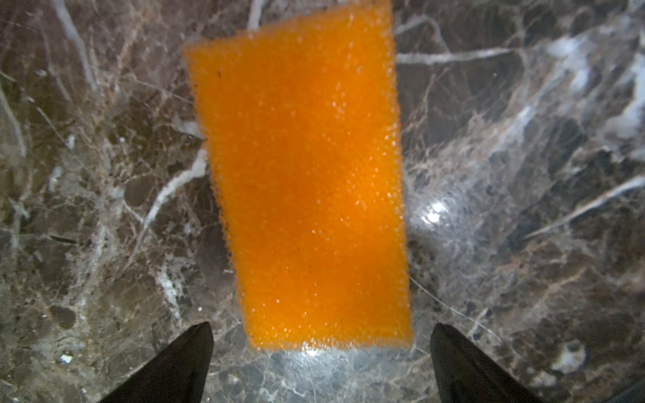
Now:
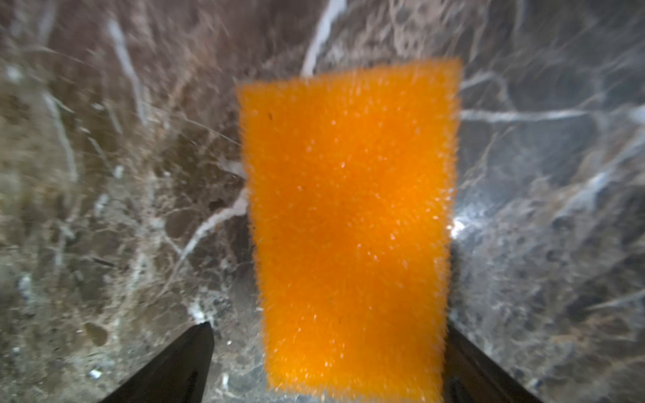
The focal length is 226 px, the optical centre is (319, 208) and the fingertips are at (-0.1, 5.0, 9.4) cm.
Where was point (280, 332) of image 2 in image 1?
[255, 291]
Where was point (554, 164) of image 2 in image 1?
[486, 101]
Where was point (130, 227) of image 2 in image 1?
[88, 199]
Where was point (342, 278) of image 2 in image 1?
[307, 227]
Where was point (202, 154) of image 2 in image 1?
[156, 116]
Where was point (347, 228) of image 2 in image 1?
[306, 177]
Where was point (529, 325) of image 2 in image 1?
[477, 258]
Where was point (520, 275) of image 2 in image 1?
[465, 211]
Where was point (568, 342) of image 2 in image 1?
[511, 270]
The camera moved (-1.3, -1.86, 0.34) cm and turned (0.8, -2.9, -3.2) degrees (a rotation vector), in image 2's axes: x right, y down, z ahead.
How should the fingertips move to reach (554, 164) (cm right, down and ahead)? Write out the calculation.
In image 1: (486, 101)
Lens distortion: small, but non-square pixels can throw off triangulation
Depth ≈ 8.0 cm
Right of the camera = (x − centre x) × depth ÷ focal length = (554 − 319) × 8.0 ÷ 226 = 8.3 cm
Down from the camera = (y − centre y) × depth ÷ focal length = (164 − 208) × 8.0 ÷ 226 = -1.6 cm
From the fingertips = (right, down, depth) − fingertips = (8.3, -1.6, 8.0) − (-0.1, 5.0, 9.4) = (8.4, -6.6, -1.4) cm
Would the fingertips close on that exact spot? no
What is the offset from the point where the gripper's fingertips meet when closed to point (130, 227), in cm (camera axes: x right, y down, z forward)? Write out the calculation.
In image 1: (88, 199)
Lens distortion: small
Without the rotation = (88, 199) rotated by (-0.8, 2.9, 3.2) degrees = (111, 191)
Disparity in y = 191 − 227 = -36 px
Pixels from centre = 191 − 208 = -17 px
Depth = (focal length × move down − pixels from centre × move ahead) ÷ disparity = (226 × (-1.86) − (-17) × 0.34) ÷ (-36) = (-420.36 − (-5.78)) ÷ (-36) = -414.58 ÷ (-36) = 11.5 cm
Right of the camera = (x − centre x) × depth ÷ focal length = (130 − 319) × 11.5 ÷ 226 = -9.6 cm
Down from the camera = (y − centre y) × depth ÷ focal length = (227 − 208) × 11.5 ÷ 226 = 1.0 cm
From the fingertips = (right, down, depth) − fingertips = (-9.6, 1.0, 11.5) − (-0.1, 5.0, 9.4) = (-9.5, -4.0, 2.1) cm
Would the fingertips close on that exact spot? no
